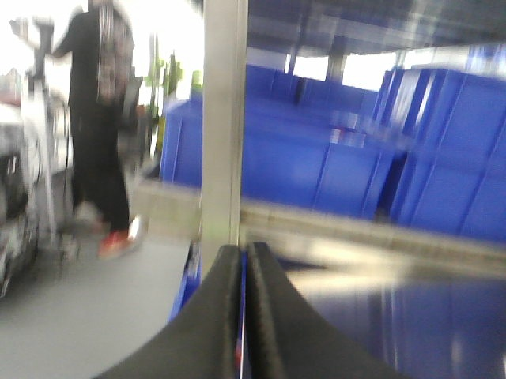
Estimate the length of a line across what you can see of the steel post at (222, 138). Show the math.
Physical size ~ 6.4 cm
Opposite edges: (201, 138), (242, 139)
Apparent size = sqrt((242 - 201)**2 + (139 - 138)**2) = 41 px
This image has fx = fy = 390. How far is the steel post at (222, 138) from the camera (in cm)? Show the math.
Depth = focal length * physical size / apparent size = 390 * 6.4 / 41 = 60.9 cm
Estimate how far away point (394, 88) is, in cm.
85.6
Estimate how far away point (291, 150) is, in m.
0.757
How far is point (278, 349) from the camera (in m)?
0.066
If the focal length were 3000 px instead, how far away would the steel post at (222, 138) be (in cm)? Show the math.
Depth = focal length * physical size / apparent size = 3000 * 6.4 / 41 = 468.3 cm
